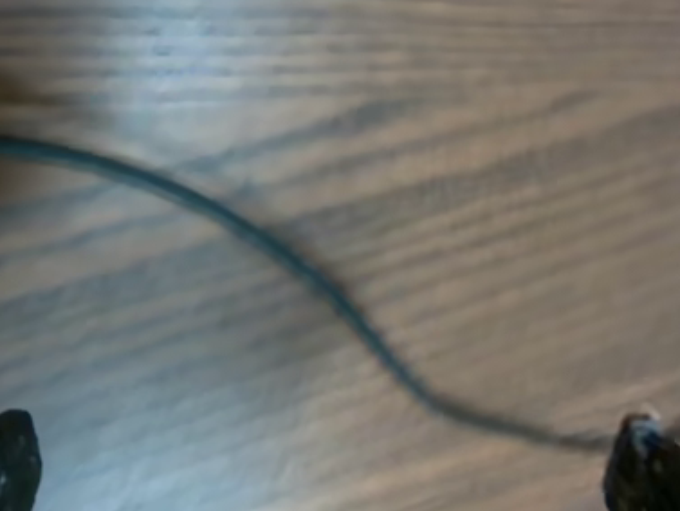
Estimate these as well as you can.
Question: the depth at the spot at (675,257)?
Answer: In camera coordinates, the spot at (675,257) has a depth of 23.0 cm.

Question: In this picture, how far from the camera is the spot at (614,284)?
Answer: Relative to the camera, the spot at (614,284) sits at a depth of 21.9 cm.

Question: Say which is more distant from the camera: the spot at (406,425) or the spot at (184,282).
Answer: Ranking the spot at (406,425) and the spot at (184,282) by depth, the farther comes out as the spot at (406,425).

Question: Is the spot at (318,284) more in the foreground than the spot at (116,210)?
Answer: no

Question: The spot at (484,372) is how far from the camera?
Answer: Measured from the camera, the spot at (484,372) is 20.3 cm away.

Question: Length of the straight line joining the spot at (318,284) and the spot at (116,210)?
Answer: distance from the spot at (318,284) to the spot at (116,210) is roughly 5.8 cm

